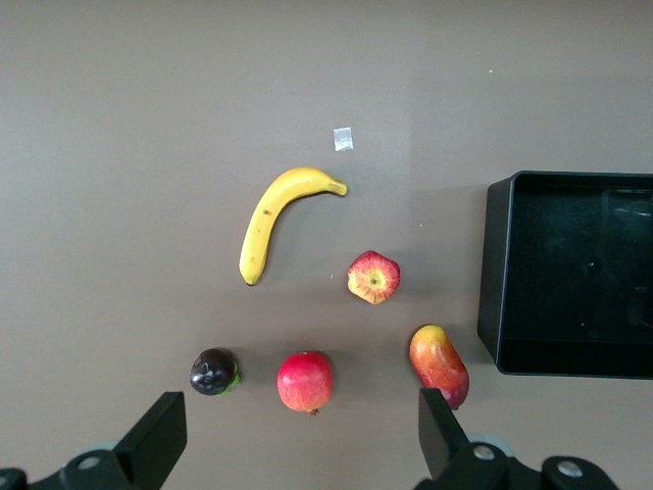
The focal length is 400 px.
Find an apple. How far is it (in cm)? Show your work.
Position in the image: (374, 275)
Edge pixels: (351, 266), (396, 289)
Apparent span = √((396 - 351)² + (289 - 266)²) = 51 px
Physical span ≈ 6.3 cm
Depth = focal length × physical span / apparent span = 400 × 6.3 / 51 = 49.4 cm
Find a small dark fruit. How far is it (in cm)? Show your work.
Position in the image: (214, 372)
Edge pixels: (191, 371), (238, 371)
Apparent span = 238 - 191 = 47 px
Physical span ≈ 6.4 cm
Depth = focal length × physical span / apparent span = 400 × 6.4 / 47 = 54.5 cm
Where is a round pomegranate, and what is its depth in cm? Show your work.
Position in the image: (304, 380)
Edge pixels: (305, 351), (305, 411)
Apparent span = 411 - 351 = 60 px
Physical span ≈ 7.8 cm
Depth = focal length × physical span / apparent span = 400 × 7.8 / 60 = 52.0 cm
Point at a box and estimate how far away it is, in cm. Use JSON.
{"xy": [565, 308], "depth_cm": 55.5}
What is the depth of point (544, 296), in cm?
55.4
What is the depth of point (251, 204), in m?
0.554
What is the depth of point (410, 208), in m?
0.547
